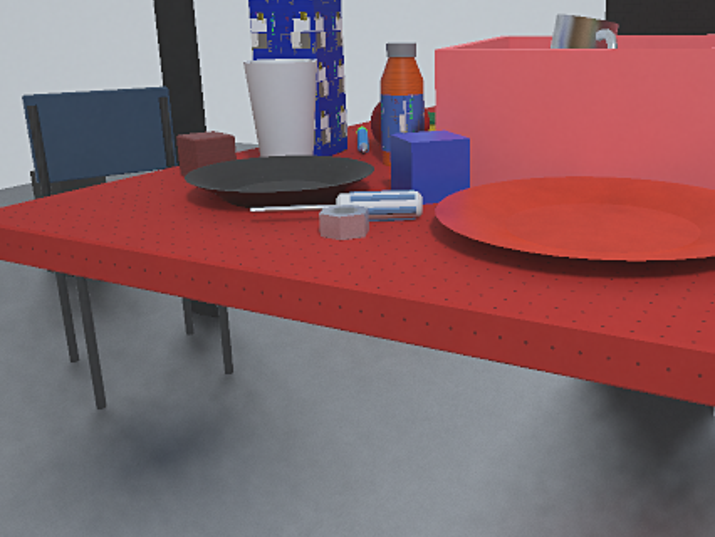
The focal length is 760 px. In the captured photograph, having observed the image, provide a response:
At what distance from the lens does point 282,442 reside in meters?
2.028

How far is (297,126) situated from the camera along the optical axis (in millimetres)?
752

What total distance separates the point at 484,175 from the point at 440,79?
91 mm

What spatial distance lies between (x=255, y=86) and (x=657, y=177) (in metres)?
0.380

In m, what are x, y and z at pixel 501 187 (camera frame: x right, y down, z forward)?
(0.117, -0.067, 0.615)

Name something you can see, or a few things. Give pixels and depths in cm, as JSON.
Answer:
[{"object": "box", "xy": [304, 31], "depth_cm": 79.7}, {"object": "plate", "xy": [608, 218], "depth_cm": 54.7}, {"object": "block", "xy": [430, 163], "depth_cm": 61.7}, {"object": "screwdriver", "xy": [375, 203], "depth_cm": 56.8}]

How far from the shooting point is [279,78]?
0.729 m

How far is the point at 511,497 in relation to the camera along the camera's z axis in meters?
1.738

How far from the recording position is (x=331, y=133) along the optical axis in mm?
850

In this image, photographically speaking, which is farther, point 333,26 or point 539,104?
point 333,26

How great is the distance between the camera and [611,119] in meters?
0.621

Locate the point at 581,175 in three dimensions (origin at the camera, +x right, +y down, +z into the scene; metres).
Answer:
(0.192, -0.080, 0.643)

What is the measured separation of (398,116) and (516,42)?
1.046 ft

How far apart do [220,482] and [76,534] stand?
32.5 centimetres

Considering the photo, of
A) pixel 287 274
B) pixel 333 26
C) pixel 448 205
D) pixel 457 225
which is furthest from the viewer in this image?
pixel 333 26

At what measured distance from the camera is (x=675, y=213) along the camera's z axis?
55.2cm

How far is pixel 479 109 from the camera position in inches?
25.75

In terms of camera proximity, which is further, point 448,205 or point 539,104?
point 539,104
